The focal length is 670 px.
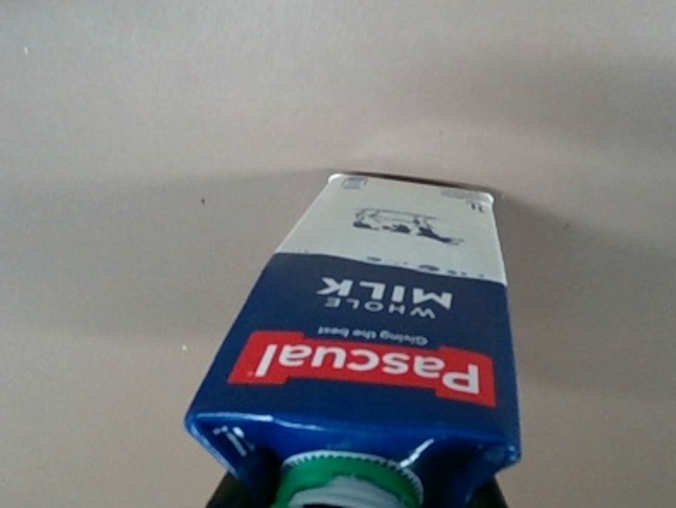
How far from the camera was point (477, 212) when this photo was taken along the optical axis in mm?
274

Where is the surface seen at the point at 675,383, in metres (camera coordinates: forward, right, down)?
(0.328, 0.174, 0.067)

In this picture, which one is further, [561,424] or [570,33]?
[561,424]

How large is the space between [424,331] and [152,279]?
0.225m

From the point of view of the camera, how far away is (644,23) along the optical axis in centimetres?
27.9

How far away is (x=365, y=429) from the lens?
0.126m

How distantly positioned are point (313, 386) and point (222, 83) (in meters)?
0.213

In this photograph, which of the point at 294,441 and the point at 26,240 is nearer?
the point at 294,441

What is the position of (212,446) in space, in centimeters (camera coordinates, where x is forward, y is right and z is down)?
(13.2, -2.4, 3.7)

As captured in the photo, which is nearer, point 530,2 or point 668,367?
point 530,2

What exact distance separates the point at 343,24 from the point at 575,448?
247mm

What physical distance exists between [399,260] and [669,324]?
192 millimetres

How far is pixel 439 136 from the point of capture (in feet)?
1.008

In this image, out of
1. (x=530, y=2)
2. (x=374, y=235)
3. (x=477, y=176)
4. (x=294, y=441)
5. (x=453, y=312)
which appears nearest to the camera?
(x=294, y=441)

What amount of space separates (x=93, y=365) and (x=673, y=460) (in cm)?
31.7

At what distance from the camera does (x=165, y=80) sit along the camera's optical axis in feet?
1.045

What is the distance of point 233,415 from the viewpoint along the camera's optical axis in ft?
0.419

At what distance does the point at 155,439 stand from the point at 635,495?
0.268 m

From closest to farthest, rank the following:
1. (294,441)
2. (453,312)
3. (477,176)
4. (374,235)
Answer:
1. (294,441)
2. (453,312)
3. (374,235)
4. (477,176)

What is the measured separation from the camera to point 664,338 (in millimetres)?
321

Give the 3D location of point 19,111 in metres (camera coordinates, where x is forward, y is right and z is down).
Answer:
(0.334, -0.151, -0.068)

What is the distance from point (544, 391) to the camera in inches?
13.37

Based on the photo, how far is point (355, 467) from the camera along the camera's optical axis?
12.8 cm
